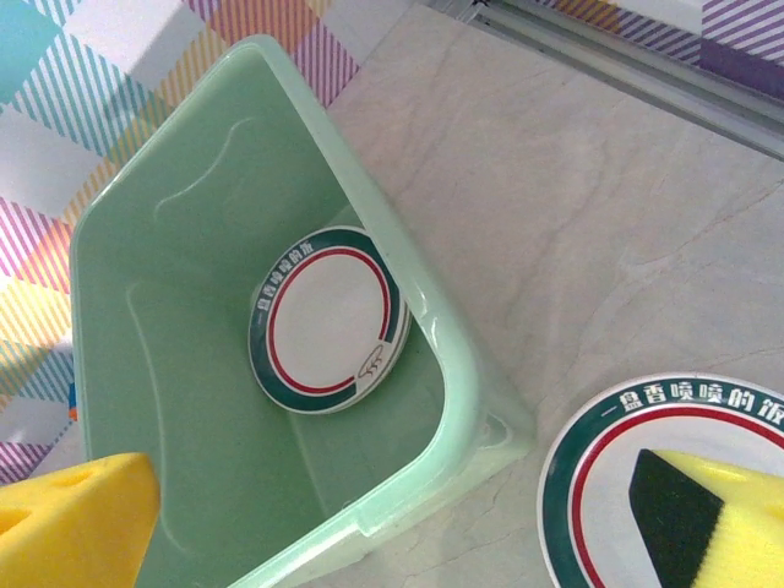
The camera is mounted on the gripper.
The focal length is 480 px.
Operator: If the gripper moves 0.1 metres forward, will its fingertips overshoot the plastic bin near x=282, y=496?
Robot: No
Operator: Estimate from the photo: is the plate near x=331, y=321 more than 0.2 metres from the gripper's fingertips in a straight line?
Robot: Yes
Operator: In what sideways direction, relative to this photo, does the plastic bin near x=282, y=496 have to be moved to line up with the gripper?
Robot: right
